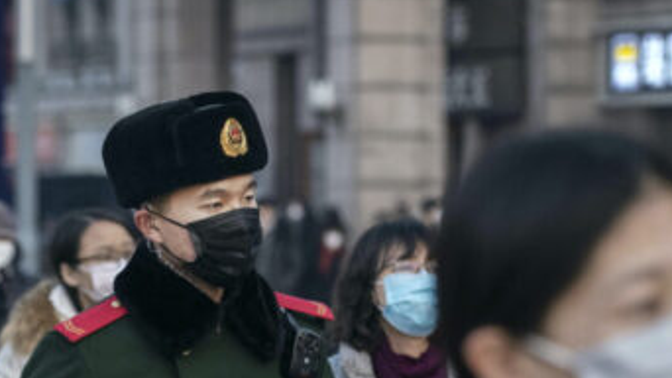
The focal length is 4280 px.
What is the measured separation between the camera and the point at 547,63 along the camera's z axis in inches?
2148

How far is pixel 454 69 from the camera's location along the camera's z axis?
5742cm

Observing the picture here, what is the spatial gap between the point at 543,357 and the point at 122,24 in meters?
59.9

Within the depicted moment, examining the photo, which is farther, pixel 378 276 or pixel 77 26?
pixel 77 26

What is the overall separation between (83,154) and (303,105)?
8.95 metres

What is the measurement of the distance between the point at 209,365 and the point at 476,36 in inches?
1895

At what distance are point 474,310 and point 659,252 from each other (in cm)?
21

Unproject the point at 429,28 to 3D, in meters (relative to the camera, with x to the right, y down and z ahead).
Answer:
(1.16, -1.99, 53.24)

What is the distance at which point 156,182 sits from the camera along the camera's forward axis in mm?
9284

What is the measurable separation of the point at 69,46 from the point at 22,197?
32.9 metres

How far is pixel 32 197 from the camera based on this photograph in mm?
39140

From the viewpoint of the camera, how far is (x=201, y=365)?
9.08 m

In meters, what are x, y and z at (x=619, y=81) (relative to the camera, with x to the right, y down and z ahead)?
(3.52, -1.33, 53.44)

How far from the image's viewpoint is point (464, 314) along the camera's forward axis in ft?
13.1

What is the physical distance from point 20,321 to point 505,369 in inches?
387

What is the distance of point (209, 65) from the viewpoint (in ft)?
198

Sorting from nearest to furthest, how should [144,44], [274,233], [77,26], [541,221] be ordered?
[541,221]
[274,233]
[144,44]
[77,26]

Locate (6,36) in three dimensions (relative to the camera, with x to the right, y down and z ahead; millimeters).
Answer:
(-3254, -1507, 42294)

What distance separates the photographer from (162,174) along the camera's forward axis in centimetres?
928

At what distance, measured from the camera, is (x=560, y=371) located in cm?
387

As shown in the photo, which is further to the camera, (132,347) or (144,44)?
(144,44)

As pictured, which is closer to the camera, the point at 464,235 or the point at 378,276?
the point at 464,235

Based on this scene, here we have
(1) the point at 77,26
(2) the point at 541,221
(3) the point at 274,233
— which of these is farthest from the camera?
(1) the point at 77,26
